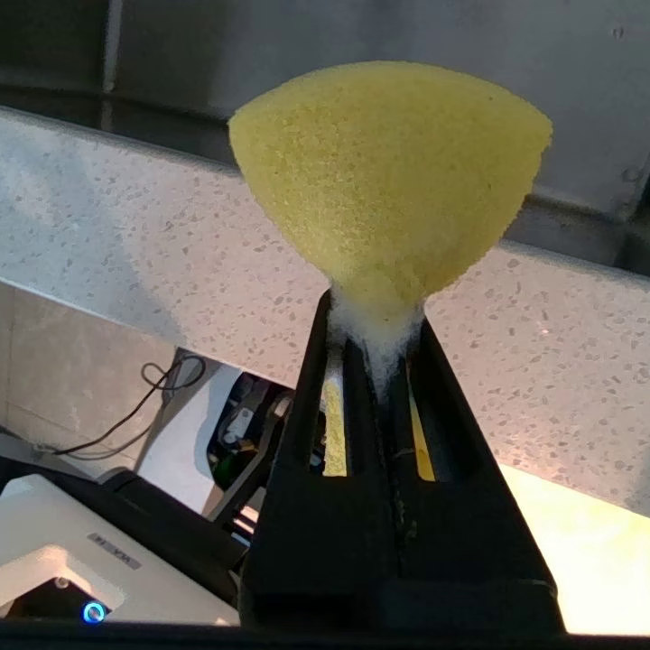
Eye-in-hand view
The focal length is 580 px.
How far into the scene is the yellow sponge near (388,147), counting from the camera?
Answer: Estimated at 9.4 cm.
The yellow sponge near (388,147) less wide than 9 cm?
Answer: yes
